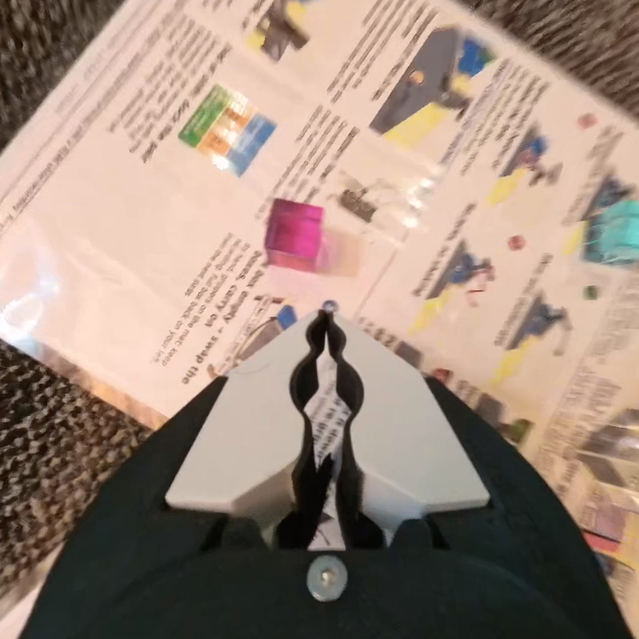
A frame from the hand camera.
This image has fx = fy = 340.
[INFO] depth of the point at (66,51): 20 cm
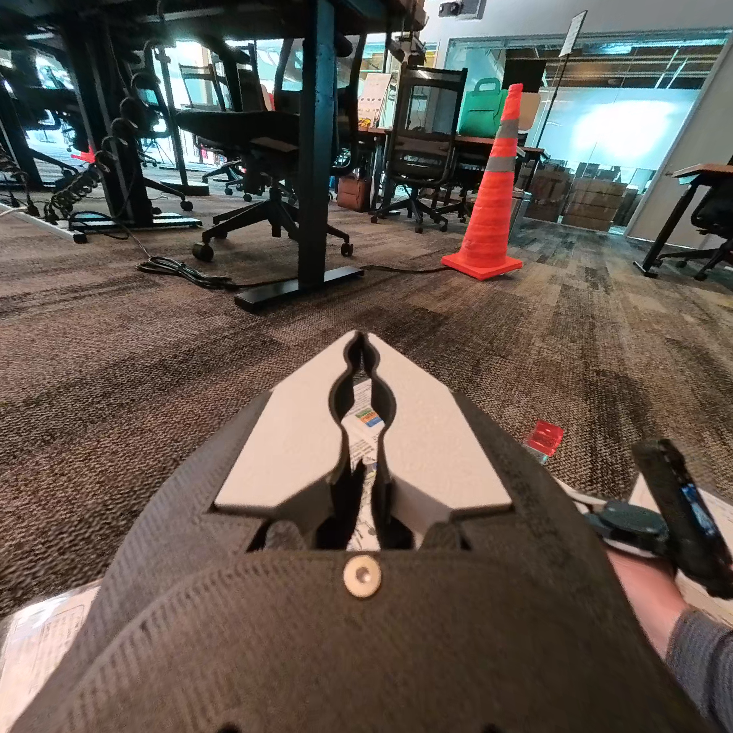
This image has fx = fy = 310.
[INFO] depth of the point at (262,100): 201 cm
